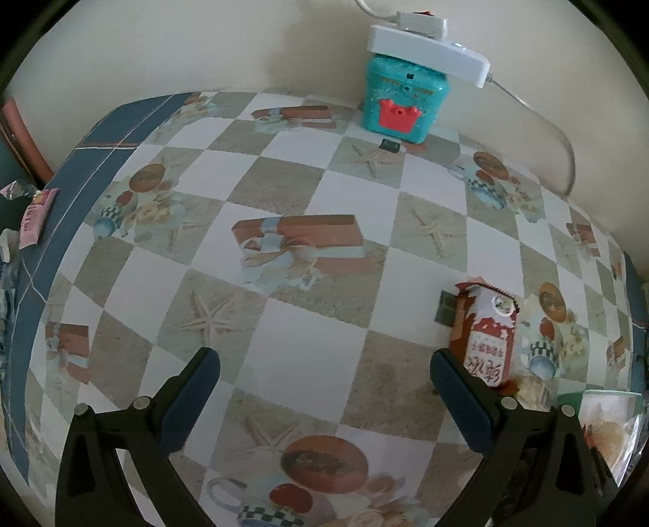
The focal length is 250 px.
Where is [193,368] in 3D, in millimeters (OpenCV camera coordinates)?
(-51, 35, 84)

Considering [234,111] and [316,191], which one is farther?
[234,111]

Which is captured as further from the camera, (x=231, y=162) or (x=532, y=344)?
(x=231, y=162)

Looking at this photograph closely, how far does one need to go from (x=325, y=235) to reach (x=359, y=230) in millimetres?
26

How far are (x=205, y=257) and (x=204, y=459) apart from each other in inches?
5.54

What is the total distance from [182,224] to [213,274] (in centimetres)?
5.8

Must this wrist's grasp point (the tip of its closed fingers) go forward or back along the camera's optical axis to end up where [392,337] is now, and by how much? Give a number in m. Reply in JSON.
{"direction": "forward", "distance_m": 0.021}

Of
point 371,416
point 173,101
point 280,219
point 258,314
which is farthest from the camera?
point 173,101

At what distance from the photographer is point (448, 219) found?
0.191m

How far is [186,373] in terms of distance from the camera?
0.079 metres

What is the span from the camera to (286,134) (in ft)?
0.740

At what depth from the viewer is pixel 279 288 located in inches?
6.33

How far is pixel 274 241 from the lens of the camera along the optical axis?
17.4 centimetres

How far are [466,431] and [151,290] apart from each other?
0.207 metres

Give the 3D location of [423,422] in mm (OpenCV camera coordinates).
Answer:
(63, 91, 129)

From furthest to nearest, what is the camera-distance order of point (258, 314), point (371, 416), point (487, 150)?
point (487, 150)
point (258, 314)
point (371, 416)

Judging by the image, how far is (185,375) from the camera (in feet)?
0.257

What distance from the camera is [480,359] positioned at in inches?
4.88

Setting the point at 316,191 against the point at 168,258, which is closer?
the point at 168,258

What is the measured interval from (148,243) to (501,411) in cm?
24.5

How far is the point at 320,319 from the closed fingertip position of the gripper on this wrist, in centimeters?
2.5

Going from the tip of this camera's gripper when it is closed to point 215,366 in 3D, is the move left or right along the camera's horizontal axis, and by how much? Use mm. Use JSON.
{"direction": "left", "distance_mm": 49}

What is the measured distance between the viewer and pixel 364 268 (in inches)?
6.64

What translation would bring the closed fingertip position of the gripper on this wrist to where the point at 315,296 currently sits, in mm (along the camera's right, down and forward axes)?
(-5, -23, 29)

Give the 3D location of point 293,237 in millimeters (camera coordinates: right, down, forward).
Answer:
(-21, -30, 176)

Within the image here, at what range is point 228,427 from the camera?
12.4 centimetres

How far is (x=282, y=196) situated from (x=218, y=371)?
0.140m
